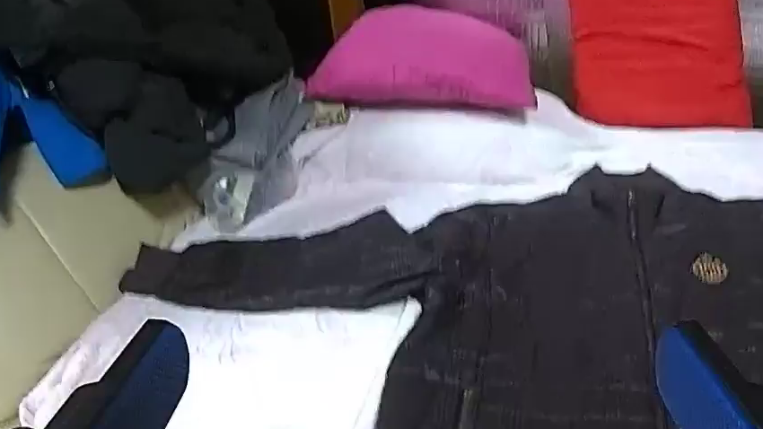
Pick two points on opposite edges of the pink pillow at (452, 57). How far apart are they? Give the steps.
Actual size ~ 36.2 cm
Edge pixels: (328, 52), (527, 60)
Size in pixels = sqrt((527 - 328)**2 + (60 - 52)**2) = 199 px
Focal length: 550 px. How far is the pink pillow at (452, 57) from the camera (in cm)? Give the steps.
Distance from the camera = focal length * actual size / size in pixels = 550 * 36.2 / 199 = 100.1 cm
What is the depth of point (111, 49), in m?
0.651
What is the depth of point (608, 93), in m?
1.071
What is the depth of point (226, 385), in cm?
52.2
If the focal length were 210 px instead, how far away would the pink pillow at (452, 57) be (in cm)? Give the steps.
Distance from the camera = focal length * actual size / size in pixels = 210 * 36.2 / 199 = 38.2 cm
